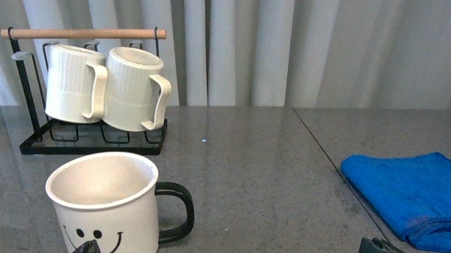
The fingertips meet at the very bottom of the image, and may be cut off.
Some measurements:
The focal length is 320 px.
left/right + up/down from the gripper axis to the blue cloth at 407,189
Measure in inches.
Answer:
right by 9.8in and down by 5.4in
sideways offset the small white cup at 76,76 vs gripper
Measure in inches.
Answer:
left by 6.7in
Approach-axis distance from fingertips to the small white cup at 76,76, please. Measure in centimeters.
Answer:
36.7cm
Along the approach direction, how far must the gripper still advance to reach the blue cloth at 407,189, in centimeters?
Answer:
25.0cm
